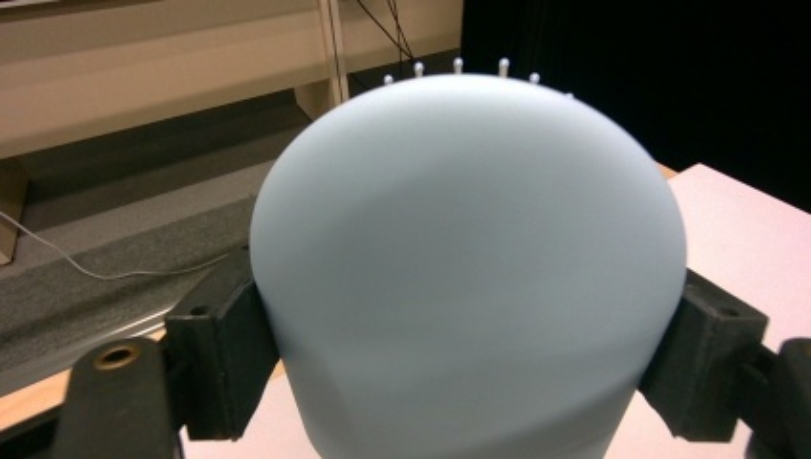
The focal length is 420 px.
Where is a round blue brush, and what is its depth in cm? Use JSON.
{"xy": [469, 268], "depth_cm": 6.7}
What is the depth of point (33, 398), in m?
0.286
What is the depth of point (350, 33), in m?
1.448
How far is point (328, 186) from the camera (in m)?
0.065
